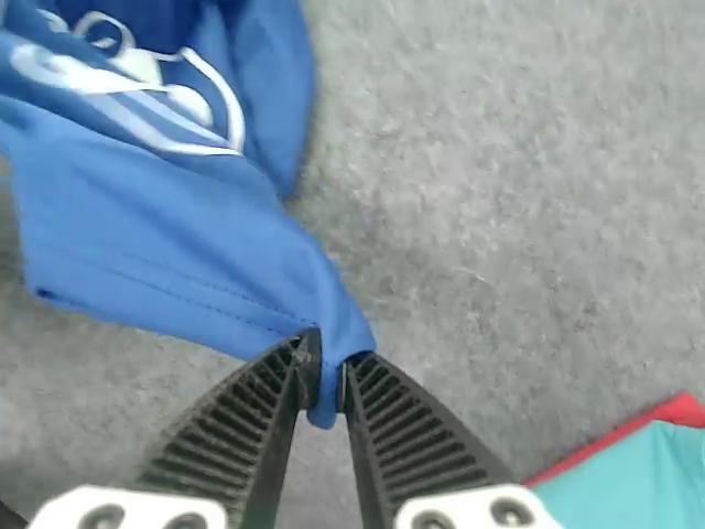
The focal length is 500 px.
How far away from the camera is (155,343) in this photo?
280 mm

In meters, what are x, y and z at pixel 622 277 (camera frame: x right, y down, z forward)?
(0.186, 0.011, 0.341)

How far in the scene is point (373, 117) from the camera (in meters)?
0.309

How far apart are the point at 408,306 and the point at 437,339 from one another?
29 mm

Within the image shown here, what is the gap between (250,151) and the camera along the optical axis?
0.916ft

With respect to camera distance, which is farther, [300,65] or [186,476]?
[300,65]

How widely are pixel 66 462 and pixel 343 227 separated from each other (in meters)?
0.199

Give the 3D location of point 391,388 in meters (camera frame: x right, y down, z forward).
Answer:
(0.009, 0.029, 0.112)

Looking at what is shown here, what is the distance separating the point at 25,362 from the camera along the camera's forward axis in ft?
0.874

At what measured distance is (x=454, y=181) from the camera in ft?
1.043

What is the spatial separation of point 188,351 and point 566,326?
0.787ft

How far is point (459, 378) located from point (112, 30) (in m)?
0.277

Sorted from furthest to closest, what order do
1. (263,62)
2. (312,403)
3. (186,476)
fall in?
(263,62)
(312,403)
(186,476)

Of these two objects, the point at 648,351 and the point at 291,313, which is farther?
the point at 648,351

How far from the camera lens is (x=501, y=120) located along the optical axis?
0.325 m

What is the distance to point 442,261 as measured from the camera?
1.034ft

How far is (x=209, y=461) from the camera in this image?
0.087 m

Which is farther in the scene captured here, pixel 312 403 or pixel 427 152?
pixel 427 152

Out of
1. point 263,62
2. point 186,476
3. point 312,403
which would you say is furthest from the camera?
point 263,62

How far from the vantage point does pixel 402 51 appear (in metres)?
0.314

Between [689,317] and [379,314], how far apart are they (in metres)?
0.226

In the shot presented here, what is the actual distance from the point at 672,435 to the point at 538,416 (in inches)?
3.01

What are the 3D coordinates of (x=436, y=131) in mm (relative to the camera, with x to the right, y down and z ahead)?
(55, -81, 316)
